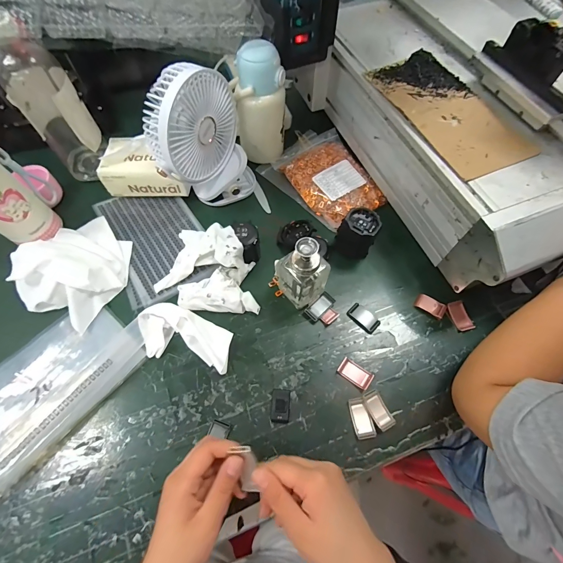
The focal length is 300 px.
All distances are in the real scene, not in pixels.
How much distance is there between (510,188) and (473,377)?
231mm

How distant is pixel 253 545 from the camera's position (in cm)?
53.0

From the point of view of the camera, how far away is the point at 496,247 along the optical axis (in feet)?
1.134

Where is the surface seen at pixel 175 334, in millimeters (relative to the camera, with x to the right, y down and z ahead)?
(-151, 75, 430)

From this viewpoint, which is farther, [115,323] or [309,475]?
[115,323]

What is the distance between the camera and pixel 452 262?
0.421 m

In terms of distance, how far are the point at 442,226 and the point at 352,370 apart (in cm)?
23.2

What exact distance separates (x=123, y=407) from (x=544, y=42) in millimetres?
696

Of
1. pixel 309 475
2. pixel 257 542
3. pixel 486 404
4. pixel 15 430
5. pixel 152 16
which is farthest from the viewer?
pixel 257 542

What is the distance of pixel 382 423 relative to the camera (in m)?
0.377

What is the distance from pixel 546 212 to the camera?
35.1 cm

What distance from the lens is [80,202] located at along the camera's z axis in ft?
1.743

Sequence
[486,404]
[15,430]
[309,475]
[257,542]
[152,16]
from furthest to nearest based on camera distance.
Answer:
[257,542], [152,16], [15,430], [486,404], [309,475]

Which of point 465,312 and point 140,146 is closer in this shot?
point 465,312

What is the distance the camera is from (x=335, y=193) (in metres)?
0.525

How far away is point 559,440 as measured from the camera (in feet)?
0.822

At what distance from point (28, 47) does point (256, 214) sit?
374mm

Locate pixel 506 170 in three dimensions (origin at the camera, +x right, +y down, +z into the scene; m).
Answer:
(0.282, -0.140, 0.380)

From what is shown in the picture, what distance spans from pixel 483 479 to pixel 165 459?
1.626 ft

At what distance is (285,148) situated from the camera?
60.5cm

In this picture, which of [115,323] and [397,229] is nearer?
[115,323]

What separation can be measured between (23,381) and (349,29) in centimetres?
74.5

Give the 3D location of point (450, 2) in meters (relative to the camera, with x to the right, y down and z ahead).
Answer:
(0.292, -0.484, 0.524)
